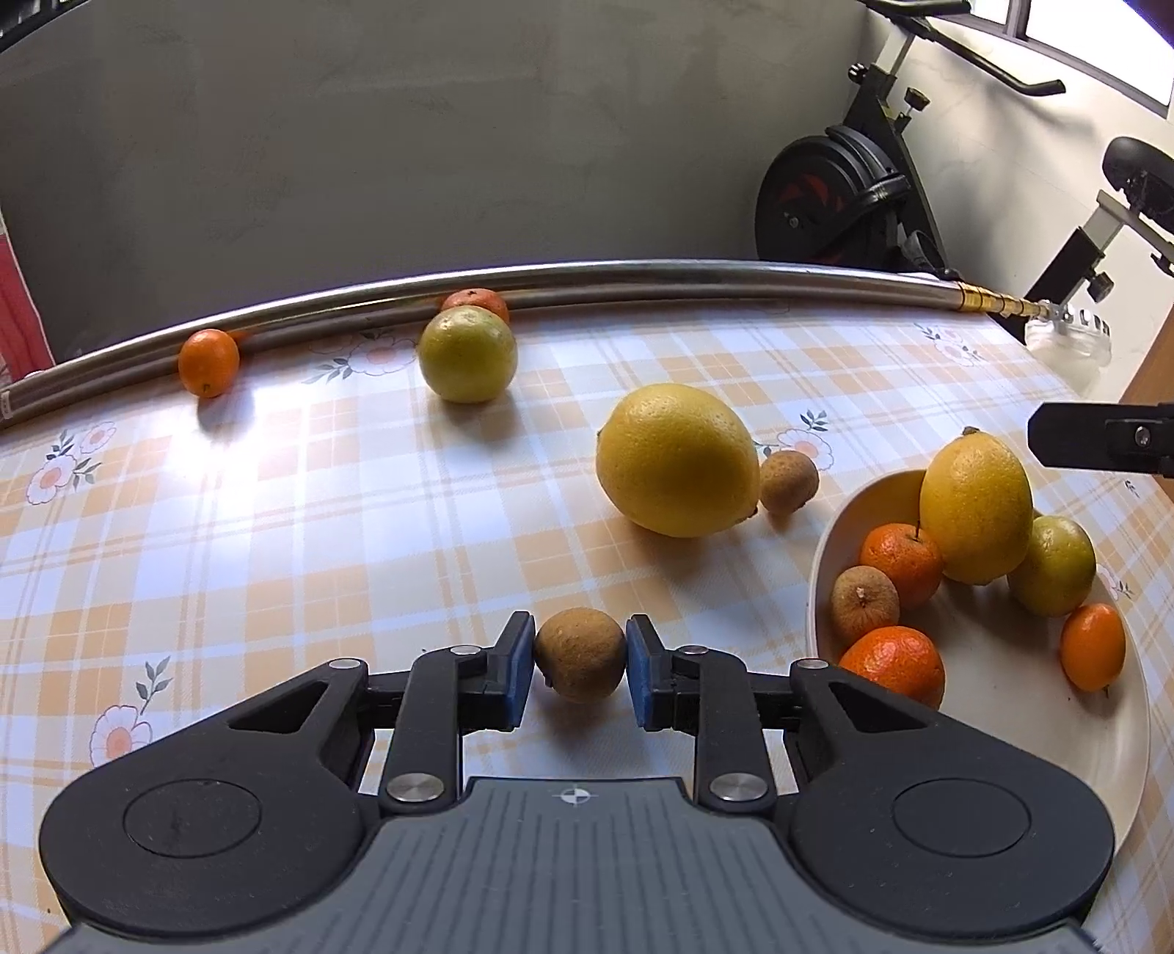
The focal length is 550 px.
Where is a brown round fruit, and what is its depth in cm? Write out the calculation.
Location: (580, 647)
Edge pixels: (580, 607), (580, 702)
Apparent size = 702 - 607 = 95 px
Physical size: about 2.6 cm
Depth = focal length * physical size / apparent size = 550 * 2.6 / 95 = 15.1 cm
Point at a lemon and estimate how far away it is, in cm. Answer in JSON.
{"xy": [674, 455], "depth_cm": 17.9}
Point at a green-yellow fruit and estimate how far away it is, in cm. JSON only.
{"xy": [976, 492], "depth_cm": 17.3}
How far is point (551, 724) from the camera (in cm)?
15.9
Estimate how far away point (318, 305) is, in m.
0.278
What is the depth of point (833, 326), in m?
0.357
